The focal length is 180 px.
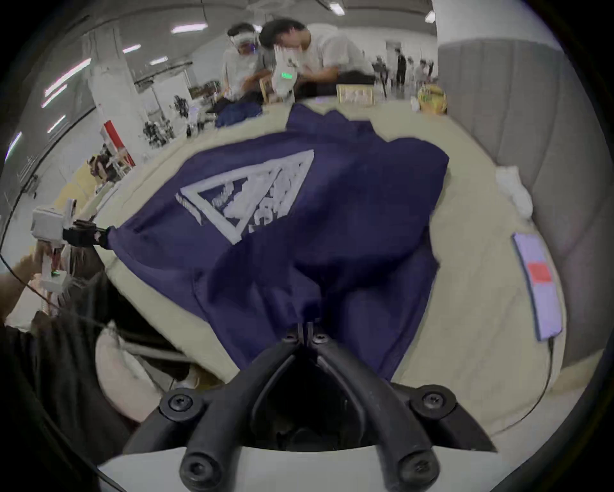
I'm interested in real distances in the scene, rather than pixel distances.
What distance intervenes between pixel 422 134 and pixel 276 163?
371 millimetres

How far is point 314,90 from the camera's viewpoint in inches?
31.86

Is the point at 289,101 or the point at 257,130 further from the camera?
the point at 289,101

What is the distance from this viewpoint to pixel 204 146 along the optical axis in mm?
520

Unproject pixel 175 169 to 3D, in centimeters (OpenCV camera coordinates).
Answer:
(-42.6, -24.8, 45.7)

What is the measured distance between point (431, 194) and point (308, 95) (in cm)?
101.6

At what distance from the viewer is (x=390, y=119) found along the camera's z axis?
0.415 m

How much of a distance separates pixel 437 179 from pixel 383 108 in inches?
20.85

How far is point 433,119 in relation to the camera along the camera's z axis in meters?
0.416

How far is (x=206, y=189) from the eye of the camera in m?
0.297

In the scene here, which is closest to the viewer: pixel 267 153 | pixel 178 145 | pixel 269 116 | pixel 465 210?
pixel 465 210

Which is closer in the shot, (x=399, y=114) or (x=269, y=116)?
(x=399, y=114)

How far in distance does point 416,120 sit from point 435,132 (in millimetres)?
95

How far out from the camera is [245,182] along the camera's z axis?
28.2 cm

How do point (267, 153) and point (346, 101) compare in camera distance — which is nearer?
point (267, 153)

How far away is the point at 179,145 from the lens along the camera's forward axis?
720 mm

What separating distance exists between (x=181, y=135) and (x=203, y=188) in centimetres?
122.2

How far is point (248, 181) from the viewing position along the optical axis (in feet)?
0.928

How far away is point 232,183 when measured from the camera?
28.9cm

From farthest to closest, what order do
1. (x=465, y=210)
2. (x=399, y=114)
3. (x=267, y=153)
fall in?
(x=399, y=114), (x=267, y=153), (x=465, y=210)

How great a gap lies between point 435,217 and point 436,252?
5.0cm

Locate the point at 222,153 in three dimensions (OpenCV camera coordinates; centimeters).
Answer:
(-20.3, -22.2, 37.1)

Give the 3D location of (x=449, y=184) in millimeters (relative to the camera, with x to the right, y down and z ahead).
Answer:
(221, -96, 216)
